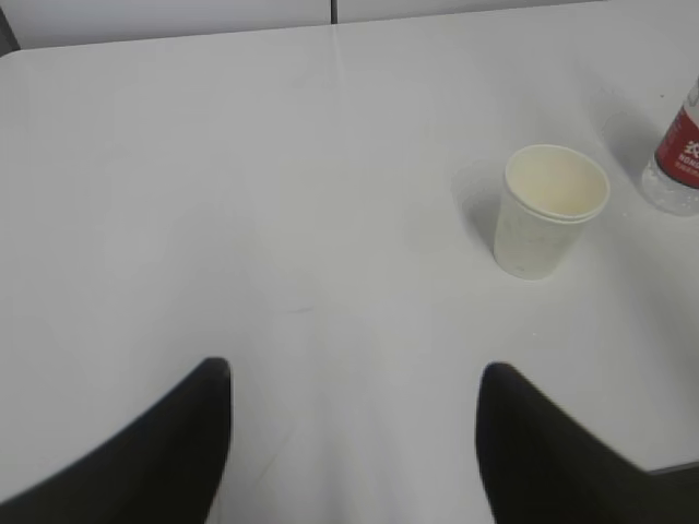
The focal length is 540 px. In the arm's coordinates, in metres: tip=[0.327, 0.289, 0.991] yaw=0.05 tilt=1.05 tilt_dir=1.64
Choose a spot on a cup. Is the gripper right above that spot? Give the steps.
Cup: pixel (545, 214)
Where the gripper would land: below the image
Error right in the image: about 0.119 m
Error up in the image: about 0.187 m
Image right, in the arm's axes = (cos(yaw), sin(yaw)) = (cos(0.05), sin(0.05)) = (0.999, 0.050)
Image up, in the arm's axes = (-sin(yaw), cos(yaw)) = (-0.050, 0.999)
Move = error right * image right + error up * image up = 0.119 * (0.999, 0.050) + 0.187 * (-0.050, 0.999) = (0.110, 0.193) m
New position = tip + move = (0.327, 0.289) + (0.110, 0.193) = (0.437, 0.482) m
Distance to move = sqrt(0.110^2 + 0.193^2) = 0.222 m
Lined up (within 0.02 m)? 0.222 >= 0.02, so no
